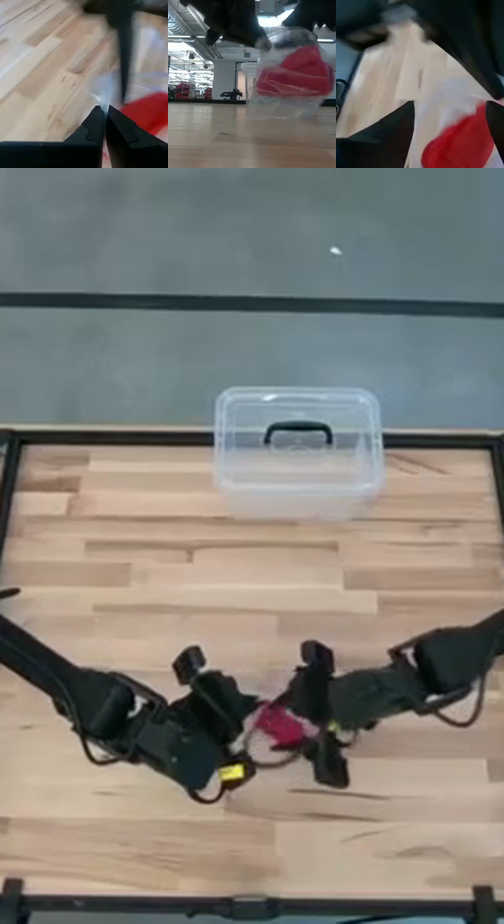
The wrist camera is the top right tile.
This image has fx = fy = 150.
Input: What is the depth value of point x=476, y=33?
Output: 3.8 inches
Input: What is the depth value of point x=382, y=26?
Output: 4.6 inches
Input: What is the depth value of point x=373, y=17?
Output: 4.1 inches
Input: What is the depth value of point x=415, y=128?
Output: 9.1 inches
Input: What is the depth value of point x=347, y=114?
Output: 11.0 inches
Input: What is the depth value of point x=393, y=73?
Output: 11.9 inches
